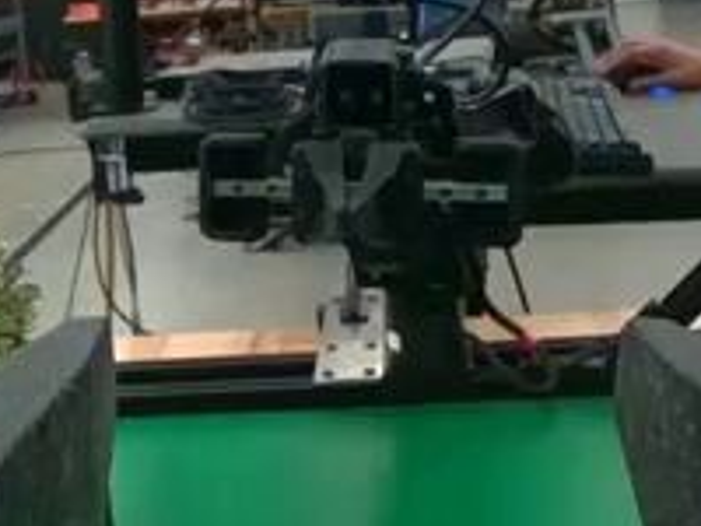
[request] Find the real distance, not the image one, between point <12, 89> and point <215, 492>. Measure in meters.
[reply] 5.37
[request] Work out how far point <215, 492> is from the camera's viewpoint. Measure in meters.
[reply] 0.73
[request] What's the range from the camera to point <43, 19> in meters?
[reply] 5.60
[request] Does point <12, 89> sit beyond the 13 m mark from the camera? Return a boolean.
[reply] False
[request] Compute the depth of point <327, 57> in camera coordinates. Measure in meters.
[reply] 0.67
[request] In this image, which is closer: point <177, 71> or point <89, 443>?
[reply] point <89, 443>
